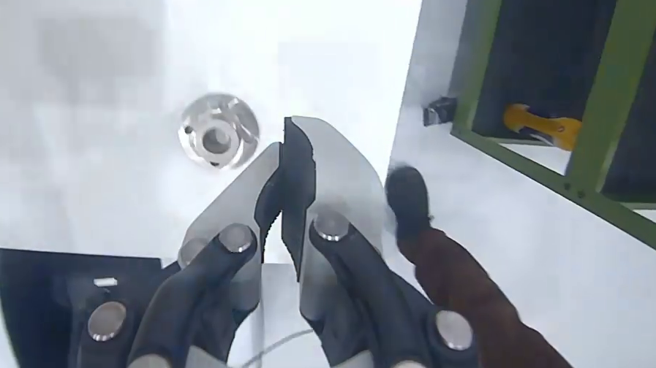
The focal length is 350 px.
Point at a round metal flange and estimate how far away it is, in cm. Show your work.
Position in the image: (218, 133)
Endpoints: (178, 131), (259, 131)
Apparent size = 259 - 178 = 81 px
Physical size ≈ 5.7 cm
Distance = focal length * physical size / apparent size = 350 * 5.7 / 81 = 24.6 cm
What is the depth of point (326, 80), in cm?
24.6
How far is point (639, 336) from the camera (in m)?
1.186
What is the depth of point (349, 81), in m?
0.247
